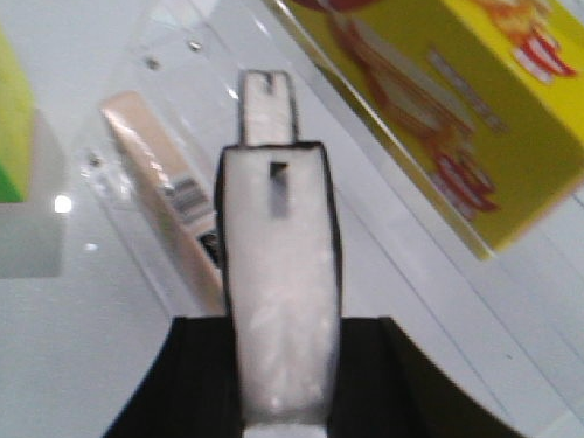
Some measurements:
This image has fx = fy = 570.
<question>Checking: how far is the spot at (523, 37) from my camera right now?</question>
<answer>about 19.6cm</answer>
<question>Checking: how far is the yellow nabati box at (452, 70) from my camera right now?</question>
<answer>about 21.2cm</answer>
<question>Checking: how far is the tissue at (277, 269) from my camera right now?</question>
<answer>about 9.7cm</answer>
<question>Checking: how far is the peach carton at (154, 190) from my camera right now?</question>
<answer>about 31.8cm</answer>
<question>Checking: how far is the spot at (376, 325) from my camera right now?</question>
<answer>about 10.7cm</answer>
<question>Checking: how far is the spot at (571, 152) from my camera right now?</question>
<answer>about 18.8cm</answer>
